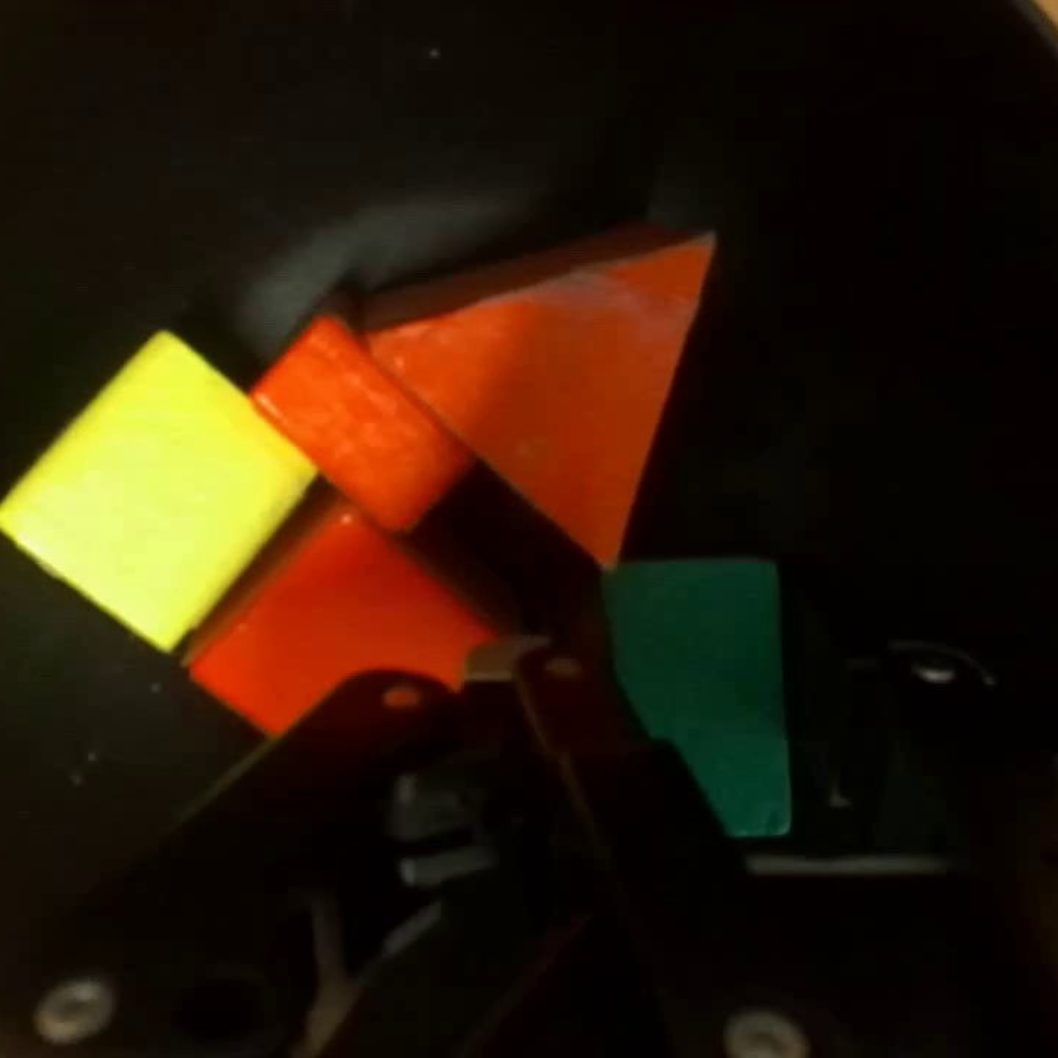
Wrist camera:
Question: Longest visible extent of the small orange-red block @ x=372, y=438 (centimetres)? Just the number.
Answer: 2.7

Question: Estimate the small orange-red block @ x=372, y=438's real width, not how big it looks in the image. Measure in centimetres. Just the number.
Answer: 1.5

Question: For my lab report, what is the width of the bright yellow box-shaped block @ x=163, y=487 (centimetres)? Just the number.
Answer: 2.9

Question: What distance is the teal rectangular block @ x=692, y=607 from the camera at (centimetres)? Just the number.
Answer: 15.9

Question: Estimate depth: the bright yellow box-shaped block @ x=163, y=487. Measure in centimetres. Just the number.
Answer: 14.4

